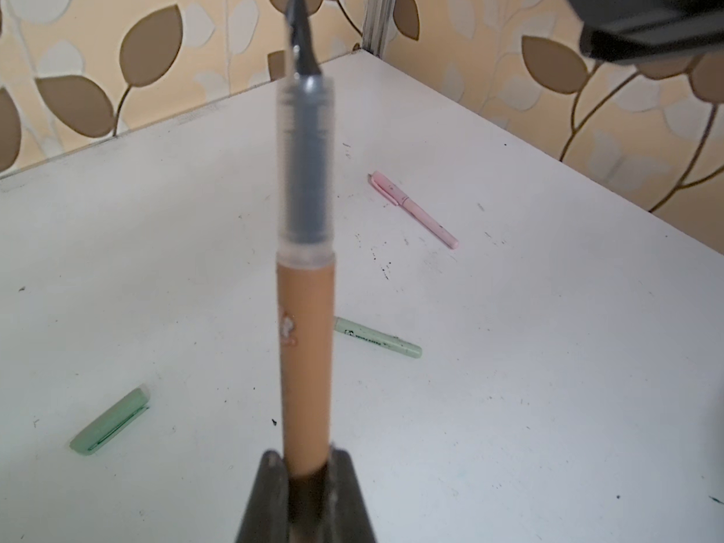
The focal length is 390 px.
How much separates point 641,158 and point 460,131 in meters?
0.237

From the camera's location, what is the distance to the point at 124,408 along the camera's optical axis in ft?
0.939

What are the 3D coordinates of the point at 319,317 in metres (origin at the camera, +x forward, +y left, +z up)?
(0.076, 0.009, -0.008)

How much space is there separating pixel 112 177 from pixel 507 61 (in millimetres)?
608

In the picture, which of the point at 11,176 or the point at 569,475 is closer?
the point at 569,475

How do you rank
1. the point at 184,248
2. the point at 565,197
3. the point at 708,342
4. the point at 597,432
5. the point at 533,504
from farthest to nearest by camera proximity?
1. the point at 565,197
2. the point at 708,342
3. the point at 184,248
4. the point at 597,432
5. the point at 533,504

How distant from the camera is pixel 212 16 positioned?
1.695ft

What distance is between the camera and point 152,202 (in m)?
0.428

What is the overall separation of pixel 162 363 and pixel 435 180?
0.385 m

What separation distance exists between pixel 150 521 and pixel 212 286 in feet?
0.616

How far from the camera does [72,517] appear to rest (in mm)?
248

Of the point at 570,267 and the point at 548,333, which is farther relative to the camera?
the point at 570,267

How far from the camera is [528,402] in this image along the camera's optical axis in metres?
0.362

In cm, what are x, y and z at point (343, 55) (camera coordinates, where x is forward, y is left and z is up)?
(74.6, 4.1, 39.7)

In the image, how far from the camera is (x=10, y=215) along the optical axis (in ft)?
1.252

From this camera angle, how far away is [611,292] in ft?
1.488

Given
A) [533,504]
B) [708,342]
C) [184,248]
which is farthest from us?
[708,342]

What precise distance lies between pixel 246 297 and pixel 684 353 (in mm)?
421

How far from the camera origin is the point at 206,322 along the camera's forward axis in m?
0.350

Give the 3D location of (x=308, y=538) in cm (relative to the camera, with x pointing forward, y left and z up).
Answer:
(9.1, 1.3, -5.7)

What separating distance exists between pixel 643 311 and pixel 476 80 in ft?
1.420

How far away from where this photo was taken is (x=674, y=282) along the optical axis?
0.477m
